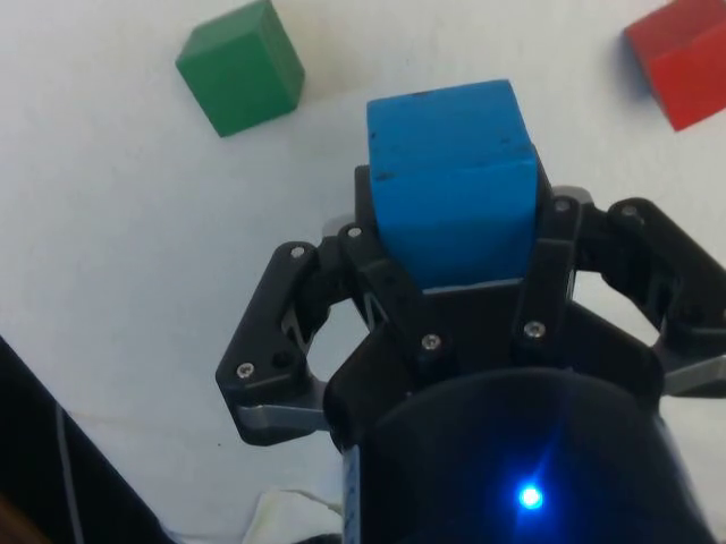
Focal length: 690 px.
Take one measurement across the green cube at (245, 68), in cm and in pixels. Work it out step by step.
Real size ≈ 6.6 cm
Endpoints: (193, 94), (291, 46)
Size in the image = sqrt((291 - 193)^2 + (94 - 46)^2) = 109 px
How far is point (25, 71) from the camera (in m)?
0.433
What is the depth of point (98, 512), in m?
0.807
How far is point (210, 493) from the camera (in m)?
0.747
